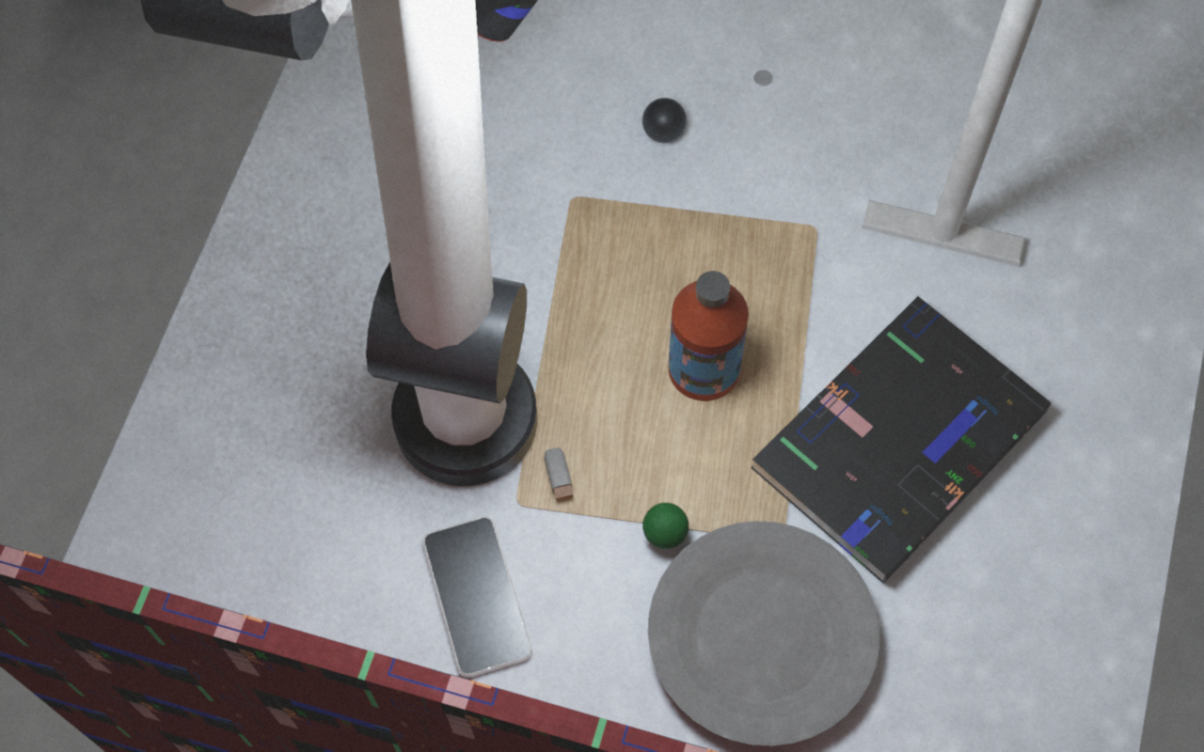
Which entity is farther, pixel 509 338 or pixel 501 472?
pixel 501 472

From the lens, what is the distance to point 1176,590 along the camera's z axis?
96.82 inches

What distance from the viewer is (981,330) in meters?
1.67

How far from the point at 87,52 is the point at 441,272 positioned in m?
1.80

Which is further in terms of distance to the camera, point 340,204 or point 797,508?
point 340,204

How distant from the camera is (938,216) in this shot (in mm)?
1666

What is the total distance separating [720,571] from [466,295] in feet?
1.27

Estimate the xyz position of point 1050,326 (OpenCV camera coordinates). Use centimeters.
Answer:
(44.0, -4.8, 166.7)

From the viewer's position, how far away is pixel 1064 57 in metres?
1.80

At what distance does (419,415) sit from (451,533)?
0.377 feet

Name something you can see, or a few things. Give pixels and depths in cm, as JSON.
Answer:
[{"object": "book", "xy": [900, 438], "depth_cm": 159.1}, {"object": "phone", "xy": [477, 597], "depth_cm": 154.6}]

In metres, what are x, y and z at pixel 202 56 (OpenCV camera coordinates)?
(-0.674, -0.539, 2.869)

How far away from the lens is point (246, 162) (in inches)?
69.07

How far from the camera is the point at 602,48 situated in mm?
1811

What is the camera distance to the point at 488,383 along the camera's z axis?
4.619 feet

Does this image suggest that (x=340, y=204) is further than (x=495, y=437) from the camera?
Yes

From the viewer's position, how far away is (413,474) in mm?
1606

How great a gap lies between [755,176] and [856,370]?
0.817 ft
